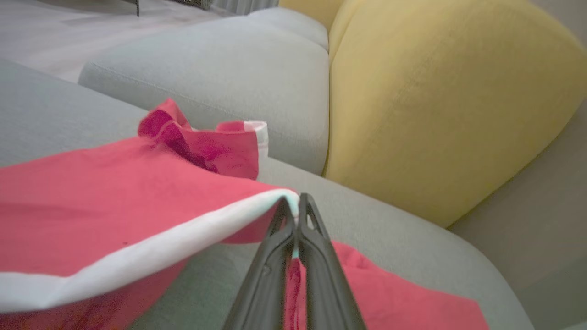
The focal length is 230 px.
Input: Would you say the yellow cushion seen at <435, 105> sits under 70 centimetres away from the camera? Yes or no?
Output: Yes.
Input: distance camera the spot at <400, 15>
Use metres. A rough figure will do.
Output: 0.45 metres.
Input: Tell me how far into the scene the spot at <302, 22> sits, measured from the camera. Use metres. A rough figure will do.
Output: 1.74 metres.
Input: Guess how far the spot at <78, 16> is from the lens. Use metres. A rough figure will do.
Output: 1.35 metres.
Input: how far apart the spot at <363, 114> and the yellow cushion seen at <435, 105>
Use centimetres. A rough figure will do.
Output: 13 centimetres.
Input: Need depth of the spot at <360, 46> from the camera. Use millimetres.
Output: 673 millimetres.
